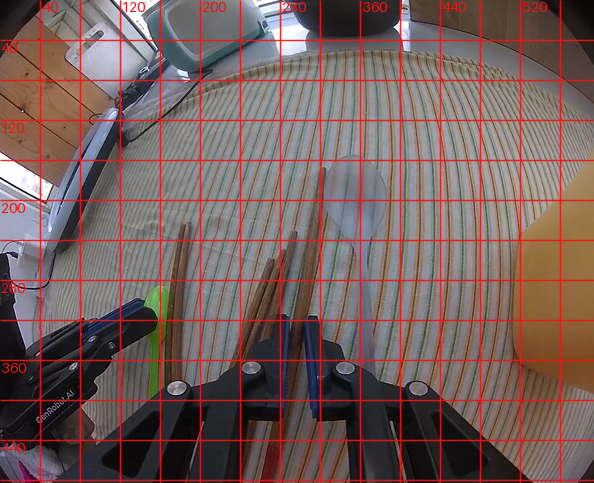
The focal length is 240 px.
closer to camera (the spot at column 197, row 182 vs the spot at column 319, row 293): the spot at column 319, row 293
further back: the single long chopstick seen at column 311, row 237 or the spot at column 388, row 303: the single long chopstick seen at column 311, row 237
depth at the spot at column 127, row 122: 300mm
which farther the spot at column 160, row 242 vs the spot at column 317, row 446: the spot at column 160, row 242
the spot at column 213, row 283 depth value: 147mm
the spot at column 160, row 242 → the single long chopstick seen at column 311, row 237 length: 125mm
